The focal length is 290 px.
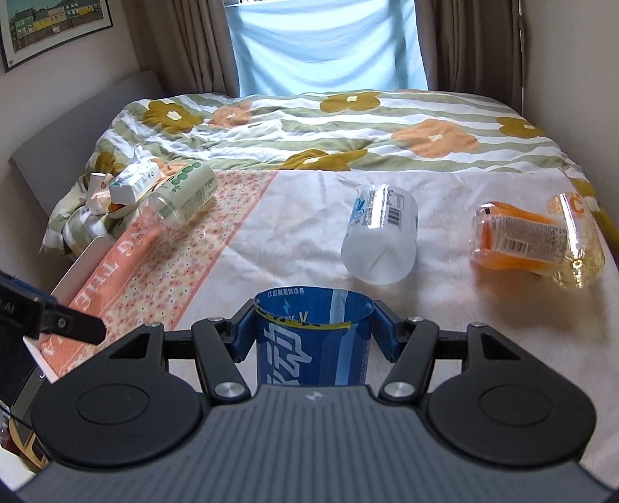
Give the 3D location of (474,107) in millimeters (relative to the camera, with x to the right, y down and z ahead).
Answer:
(671, -550, 970)

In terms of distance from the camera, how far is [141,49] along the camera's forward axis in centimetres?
128.5

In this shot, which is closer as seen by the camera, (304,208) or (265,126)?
(304,208)

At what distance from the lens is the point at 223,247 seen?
0.316 meters

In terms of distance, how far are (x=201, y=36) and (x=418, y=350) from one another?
5.965ft

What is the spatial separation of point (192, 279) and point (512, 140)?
94.3cm

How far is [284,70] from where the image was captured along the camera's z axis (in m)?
1.492

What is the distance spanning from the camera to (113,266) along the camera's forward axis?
0.316m

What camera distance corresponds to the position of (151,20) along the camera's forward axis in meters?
1.156

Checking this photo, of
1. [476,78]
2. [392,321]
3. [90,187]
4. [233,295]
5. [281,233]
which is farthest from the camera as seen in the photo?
[476,78]

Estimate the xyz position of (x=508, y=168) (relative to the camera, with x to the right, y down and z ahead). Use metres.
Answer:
(0.433, -0.161, 0.521)

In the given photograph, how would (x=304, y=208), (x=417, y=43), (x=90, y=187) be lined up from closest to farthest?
(x=304, y=208) < (x=90, y=187) < (x=417, y=43)

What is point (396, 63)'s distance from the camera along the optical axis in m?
1.342

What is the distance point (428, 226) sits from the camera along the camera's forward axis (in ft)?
0.936

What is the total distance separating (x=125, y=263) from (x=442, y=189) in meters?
0.419

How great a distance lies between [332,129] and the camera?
960mm

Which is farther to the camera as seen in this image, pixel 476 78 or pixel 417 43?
pixel 417 43

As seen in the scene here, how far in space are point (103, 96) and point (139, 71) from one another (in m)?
0.444

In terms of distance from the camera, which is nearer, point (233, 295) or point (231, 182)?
point (233, 295)

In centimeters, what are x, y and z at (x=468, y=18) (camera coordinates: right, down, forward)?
(74.9, -106.8, 92.5)

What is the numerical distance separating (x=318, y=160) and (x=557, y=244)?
25.72 inches

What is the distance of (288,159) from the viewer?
0.863 meters

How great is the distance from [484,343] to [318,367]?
0.062 meters
